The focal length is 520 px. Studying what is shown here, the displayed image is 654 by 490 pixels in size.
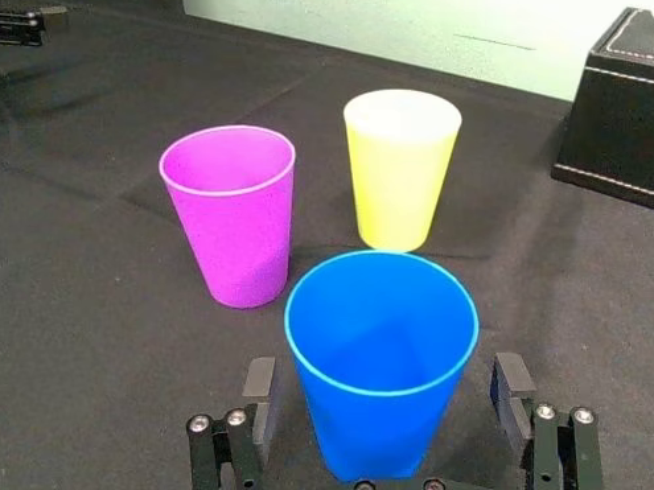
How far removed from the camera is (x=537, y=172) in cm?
38.8

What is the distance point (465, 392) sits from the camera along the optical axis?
0.790 feet

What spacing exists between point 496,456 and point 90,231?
273 mm

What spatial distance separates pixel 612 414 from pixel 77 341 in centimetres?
26.2

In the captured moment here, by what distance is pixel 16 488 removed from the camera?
21.3 cm

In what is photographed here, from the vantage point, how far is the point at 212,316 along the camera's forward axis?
0.281 meters

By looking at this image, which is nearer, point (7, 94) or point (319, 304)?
point (319, 304)

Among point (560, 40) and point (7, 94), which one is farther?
point (560, 40)

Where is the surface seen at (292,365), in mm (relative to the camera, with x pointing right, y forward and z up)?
(-17, 256, -59)

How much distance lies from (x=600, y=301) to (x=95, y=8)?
2.393ft

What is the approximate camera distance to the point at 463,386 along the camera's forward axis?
0.798 ft

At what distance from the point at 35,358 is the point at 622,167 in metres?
0.373

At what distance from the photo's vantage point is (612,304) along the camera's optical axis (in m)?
0.282

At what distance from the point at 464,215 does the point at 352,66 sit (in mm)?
271

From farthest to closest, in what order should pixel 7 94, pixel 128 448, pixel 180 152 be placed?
pixel 7 94 → pixel 180 152 → pixel 128 448

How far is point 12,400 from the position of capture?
244 mm

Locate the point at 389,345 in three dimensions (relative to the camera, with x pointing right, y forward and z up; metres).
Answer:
(0.026, 0.219, -0.042)

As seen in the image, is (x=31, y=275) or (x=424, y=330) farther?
(x=31, y=275)

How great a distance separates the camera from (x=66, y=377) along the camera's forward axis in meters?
0.253

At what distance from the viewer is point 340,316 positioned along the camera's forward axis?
20.6cm

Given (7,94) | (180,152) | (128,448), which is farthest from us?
(7,94)

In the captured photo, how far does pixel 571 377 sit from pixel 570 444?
0.112 m

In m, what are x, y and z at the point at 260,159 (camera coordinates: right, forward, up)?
(-0.035, 0.278, 0.046)
